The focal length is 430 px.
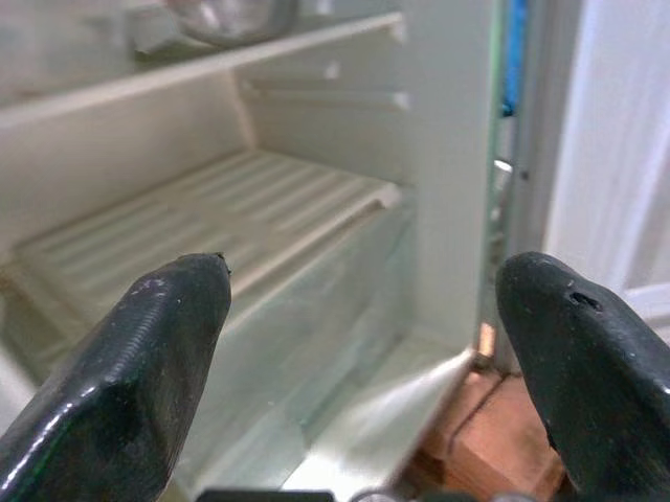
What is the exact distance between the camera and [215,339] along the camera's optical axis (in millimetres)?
93

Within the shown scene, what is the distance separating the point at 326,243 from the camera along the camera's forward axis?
0.38 metres

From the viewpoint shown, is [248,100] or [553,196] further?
[248,100]

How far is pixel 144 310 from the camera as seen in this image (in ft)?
0.22

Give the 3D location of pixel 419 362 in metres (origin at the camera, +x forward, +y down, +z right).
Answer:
(0.561, 0.145, 0.105)

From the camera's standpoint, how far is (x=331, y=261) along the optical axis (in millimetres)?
379

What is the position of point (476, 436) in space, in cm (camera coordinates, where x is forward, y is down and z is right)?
(52.9, 23.0, 17.2)

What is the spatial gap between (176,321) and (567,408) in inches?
2.72

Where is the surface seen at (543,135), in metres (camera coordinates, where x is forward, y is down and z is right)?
(0.388, -0.109, 0.189)

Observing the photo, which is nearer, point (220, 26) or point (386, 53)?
point (220, 26)

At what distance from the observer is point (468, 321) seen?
555mm

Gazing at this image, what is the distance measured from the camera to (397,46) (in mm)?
411

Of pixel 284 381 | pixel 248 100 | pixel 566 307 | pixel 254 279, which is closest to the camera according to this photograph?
pixel 566 307

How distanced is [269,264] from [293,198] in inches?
4.35

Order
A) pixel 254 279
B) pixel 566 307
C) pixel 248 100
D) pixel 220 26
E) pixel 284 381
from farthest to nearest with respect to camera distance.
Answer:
1. pixel 248 100
2. pixel 284 381
3. pixel 254 279
4. pixel 220 26
5. pixel 566 307

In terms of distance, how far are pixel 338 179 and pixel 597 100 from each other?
0.812 feet

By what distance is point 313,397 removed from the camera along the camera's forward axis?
1.461ft

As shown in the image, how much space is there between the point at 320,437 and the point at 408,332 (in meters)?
0.19

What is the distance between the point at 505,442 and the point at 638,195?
0.33 meters

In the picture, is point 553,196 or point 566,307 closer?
point 566,307

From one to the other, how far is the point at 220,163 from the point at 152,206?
112 millimetres

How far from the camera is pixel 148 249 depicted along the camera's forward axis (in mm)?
374

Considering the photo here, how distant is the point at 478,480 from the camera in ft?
1.75
